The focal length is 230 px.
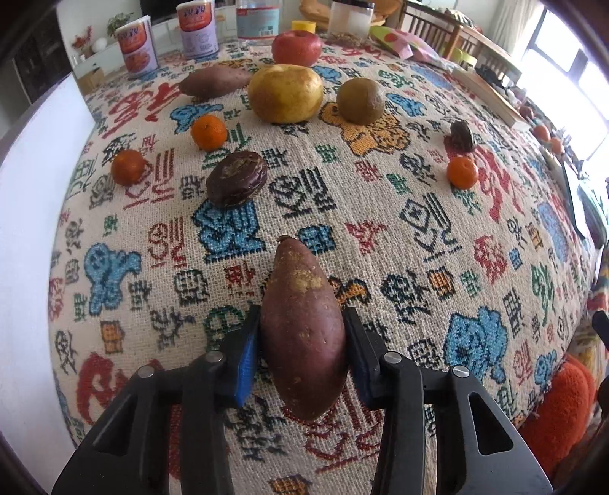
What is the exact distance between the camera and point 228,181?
0.133m

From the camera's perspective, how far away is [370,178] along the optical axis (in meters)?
0.172

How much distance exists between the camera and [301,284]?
0.104m

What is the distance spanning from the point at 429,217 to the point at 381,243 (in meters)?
0.053

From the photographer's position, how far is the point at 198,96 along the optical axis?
198mm

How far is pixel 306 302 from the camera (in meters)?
0.097

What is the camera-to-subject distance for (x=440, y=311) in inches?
5.20

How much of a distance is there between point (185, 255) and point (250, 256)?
4.3 cm

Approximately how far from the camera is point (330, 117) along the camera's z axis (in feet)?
0.661

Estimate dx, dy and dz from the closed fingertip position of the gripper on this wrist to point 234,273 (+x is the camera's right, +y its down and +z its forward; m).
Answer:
(-0.039, -0.022, 0.004)

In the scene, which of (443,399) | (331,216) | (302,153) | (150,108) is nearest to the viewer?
(443,399)

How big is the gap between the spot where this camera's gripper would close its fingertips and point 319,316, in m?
0.038

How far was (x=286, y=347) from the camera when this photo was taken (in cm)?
8.8

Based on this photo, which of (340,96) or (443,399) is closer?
(443,399)

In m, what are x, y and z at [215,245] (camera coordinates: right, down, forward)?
(-0.054, -0.004, 0.140)

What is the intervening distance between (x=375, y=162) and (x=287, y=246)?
4.52 inches

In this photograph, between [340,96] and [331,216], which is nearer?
[331,216]

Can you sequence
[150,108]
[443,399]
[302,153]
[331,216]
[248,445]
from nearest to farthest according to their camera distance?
[443,399] < [248,445] < [331,216] < [302,153] < [150,108]

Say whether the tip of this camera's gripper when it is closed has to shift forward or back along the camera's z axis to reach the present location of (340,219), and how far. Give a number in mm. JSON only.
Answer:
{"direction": "forward", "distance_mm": 23}

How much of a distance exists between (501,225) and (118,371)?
0.338 meters

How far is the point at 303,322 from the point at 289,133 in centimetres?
16.2

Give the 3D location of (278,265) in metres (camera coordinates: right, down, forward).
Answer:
(-0.011, 0.007, 0.116)

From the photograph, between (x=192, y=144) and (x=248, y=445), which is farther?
(x=192, y=144)

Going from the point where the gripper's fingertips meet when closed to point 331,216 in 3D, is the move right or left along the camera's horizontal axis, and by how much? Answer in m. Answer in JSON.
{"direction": "right", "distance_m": 0.020}

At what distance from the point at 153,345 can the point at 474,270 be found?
0.752 ft

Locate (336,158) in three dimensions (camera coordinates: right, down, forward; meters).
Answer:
(0.028, -0.075, 0.178)

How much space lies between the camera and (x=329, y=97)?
21.8 centimetres
